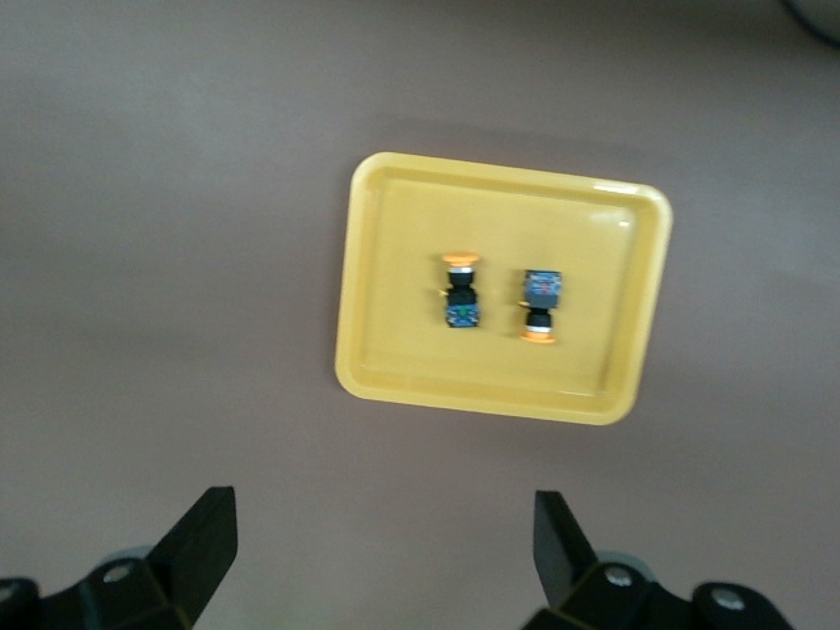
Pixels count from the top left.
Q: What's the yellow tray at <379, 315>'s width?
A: About 33.9 cm, judging by the image.
